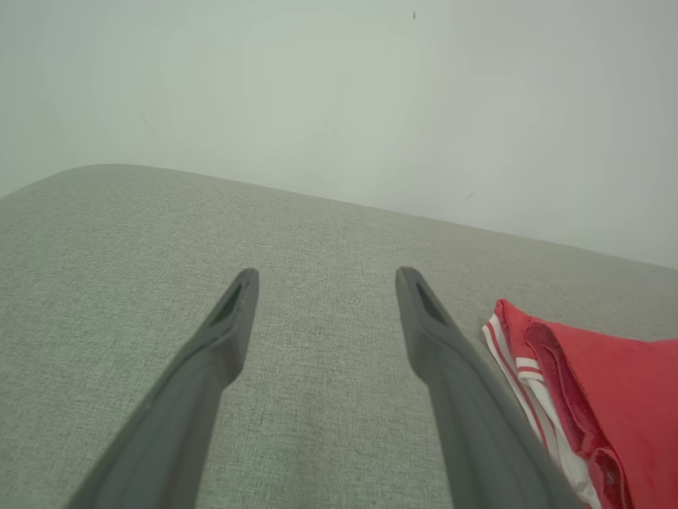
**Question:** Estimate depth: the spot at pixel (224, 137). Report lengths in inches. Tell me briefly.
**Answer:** From the lens, the spot at pixel (224, 137) is about 22.7 inches away.

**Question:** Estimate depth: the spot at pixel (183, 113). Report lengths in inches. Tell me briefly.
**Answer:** From the lens, the spot at pixel (183, 113) is about 21.8 inches away.

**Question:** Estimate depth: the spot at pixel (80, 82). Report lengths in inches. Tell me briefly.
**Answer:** From the lens, the spot at pixel (80, 82) is about 20.5 inches away.

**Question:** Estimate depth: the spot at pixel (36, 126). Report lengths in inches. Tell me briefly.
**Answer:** From the lens, the spot at pixel (36, 126) is about 21.6 inches away.

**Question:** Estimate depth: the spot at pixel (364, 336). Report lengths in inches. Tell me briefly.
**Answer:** From the lens, the spot at pixel (364, 336) is about 9.6 inches away.

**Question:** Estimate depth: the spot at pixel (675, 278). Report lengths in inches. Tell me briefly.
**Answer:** From the lens, the spot at pixel (675, 278) is about 19.8 inches away.

